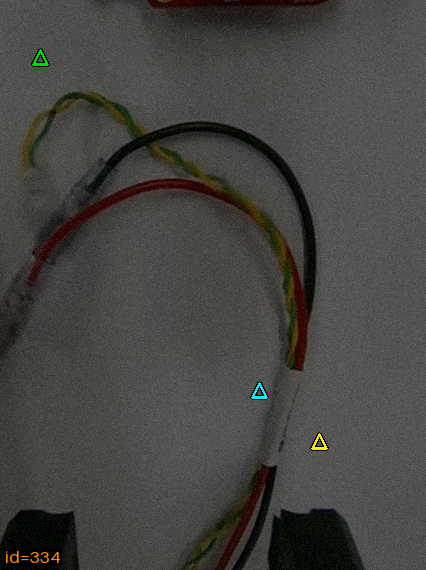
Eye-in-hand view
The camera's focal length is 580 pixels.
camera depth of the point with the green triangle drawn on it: 106 millimetres
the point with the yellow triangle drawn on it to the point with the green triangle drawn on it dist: 101 millimetres
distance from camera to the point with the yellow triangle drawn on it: 136 millimetres
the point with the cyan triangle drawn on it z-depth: 130 millimetres
